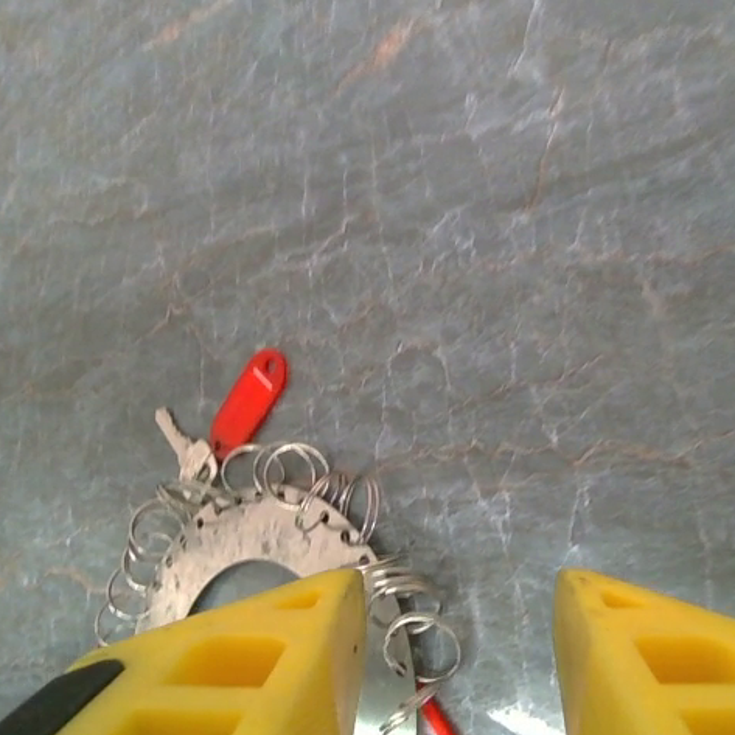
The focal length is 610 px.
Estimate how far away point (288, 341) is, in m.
0.237
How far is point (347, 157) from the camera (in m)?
0.240
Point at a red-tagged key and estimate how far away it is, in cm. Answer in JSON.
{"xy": [254, 395], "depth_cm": 23.8}
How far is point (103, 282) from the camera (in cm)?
31.5
